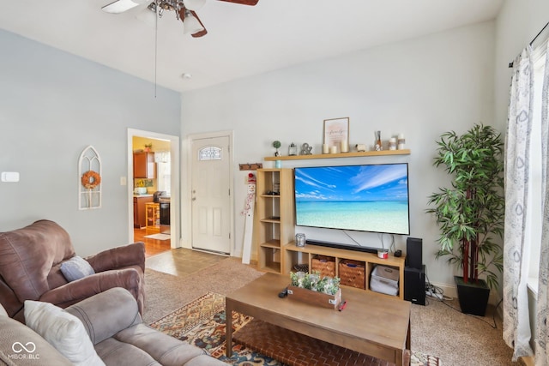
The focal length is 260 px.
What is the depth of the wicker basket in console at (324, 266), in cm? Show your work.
Endpoints: (311, 266), (335, 266)
Physical span ≈ 29.3 cm
Span in the image = 335 - 311 = 24 px
Depth = focal length · physical span / span in the image = 260 · 29.3 / 24 = 317.4 cm
